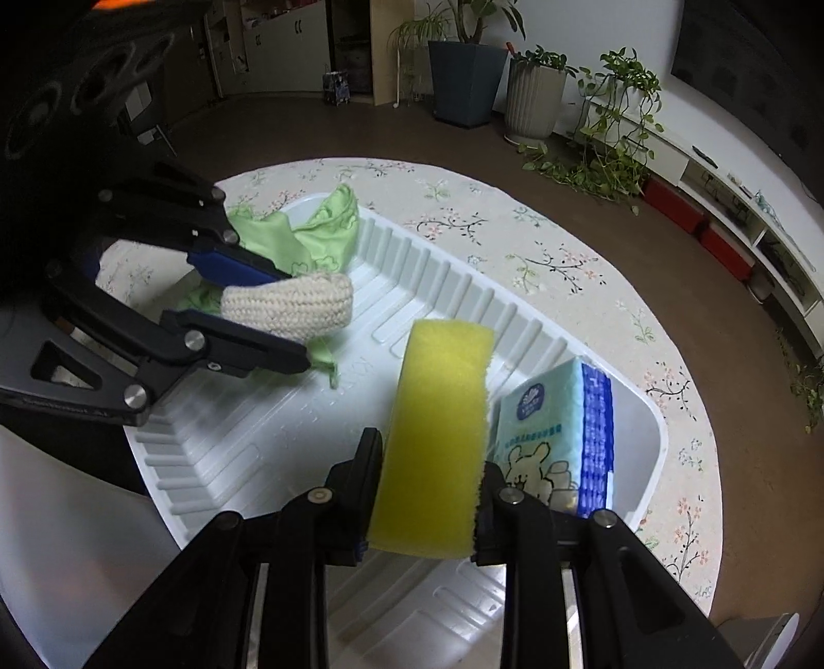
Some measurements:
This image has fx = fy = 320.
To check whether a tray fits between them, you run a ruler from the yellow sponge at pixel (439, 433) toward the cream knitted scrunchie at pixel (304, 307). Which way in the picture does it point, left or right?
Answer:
left
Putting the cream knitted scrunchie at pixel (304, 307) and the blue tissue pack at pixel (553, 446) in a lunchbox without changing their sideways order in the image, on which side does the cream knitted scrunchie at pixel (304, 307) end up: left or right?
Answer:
left
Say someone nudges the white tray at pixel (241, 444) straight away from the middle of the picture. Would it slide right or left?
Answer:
left
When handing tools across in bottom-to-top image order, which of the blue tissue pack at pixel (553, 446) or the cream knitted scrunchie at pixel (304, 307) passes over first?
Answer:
the blue tissue pack
